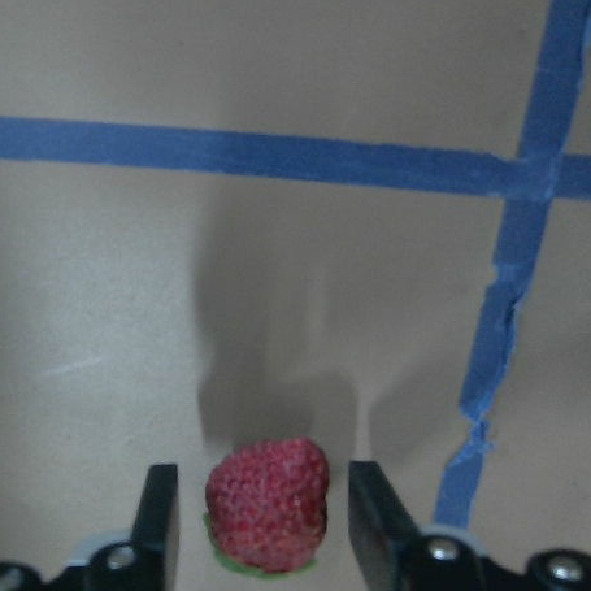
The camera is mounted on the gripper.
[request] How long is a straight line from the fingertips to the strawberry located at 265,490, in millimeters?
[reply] The Euclidean distance from the gripper fingertips to the strawberry located at 265,490 is 16 millimeters.
